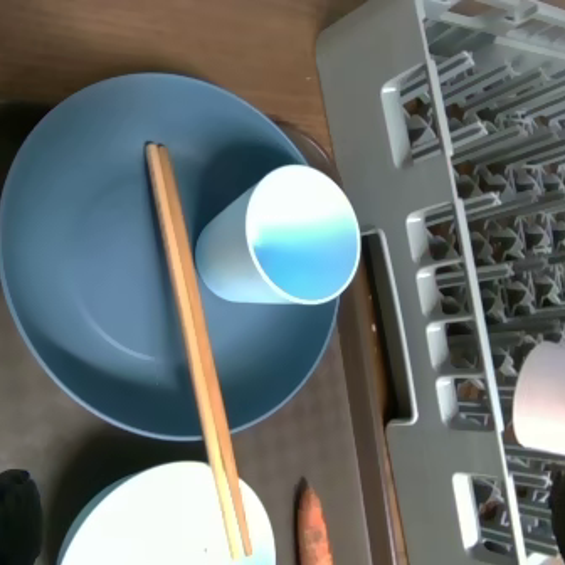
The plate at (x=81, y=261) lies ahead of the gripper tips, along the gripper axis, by 21.5 centimetres.
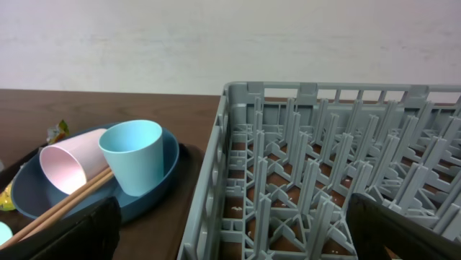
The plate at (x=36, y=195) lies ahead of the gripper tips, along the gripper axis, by 15.3 centimetres.
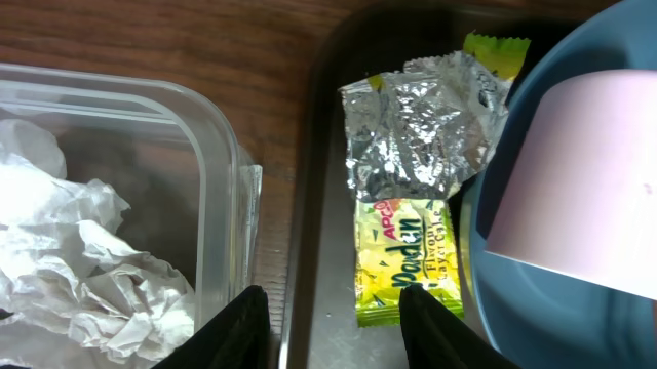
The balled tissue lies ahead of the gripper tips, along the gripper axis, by 2.7 centimetres.
